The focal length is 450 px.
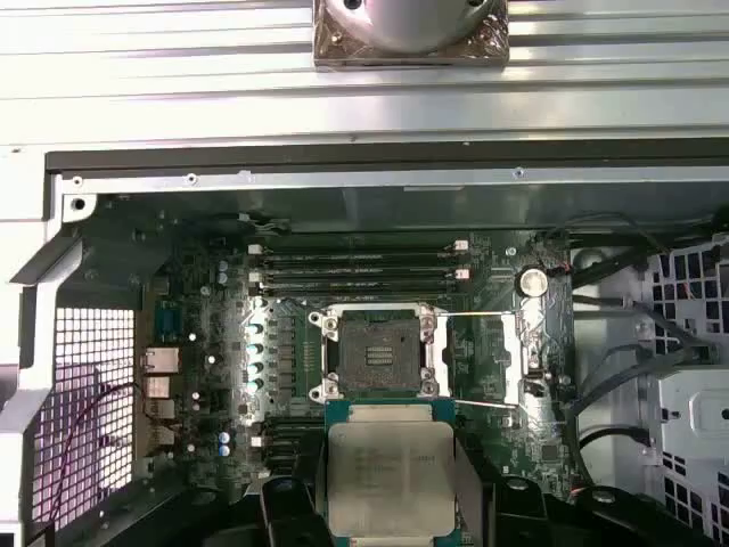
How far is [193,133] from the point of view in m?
0.374

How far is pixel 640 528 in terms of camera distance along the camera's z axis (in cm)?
9.5

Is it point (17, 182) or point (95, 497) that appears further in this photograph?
point (95, 497)

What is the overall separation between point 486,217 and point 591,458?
200mm

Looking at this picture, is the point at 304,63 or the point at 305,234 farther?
the point at 304,63

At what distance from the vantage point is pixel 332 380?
1.064 ft

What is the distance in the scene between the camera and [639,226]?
0.304 metres

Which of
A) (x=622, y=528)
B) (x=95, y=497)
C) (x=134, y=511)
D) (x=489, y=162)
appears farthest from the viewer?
(x=134, y=511)

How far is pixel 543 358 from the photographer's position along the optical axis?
1.078ft

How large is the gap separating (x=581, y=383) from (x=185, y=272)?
0.310 m

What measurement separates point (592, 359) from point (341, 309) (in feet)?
0.640

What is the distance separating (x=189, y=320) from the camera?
336 mm

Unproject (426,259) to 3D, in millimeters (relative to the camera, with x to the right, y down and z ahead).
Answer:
(48, -14, 333)

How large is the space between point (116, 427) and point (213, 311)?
99 millimetres

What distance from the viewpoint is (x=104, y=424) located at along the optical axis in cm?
26.3

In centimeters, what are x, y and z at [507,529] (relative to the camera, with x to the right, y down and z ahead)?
(3.1, 5.3, 9.4)

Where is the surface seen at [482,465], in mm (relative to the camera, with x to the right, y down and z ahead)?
(35, 54, 129)

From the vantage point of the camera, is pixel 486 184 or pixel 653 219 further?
pixel 653 219

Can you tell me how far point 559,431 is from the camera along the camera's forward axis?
0.325 metres

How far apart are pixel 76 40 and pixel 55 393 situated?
31.4 cm

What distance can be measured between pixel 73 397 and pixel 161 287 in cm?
9.6

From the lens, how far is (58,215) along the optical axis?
0.637 ft

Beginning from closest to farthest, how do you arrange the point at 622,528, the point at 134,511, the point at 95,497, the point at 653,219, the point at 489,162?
the point at 622,528, the point at 489,162, the point at 95,497, the point at 134,511, the point at 653,219
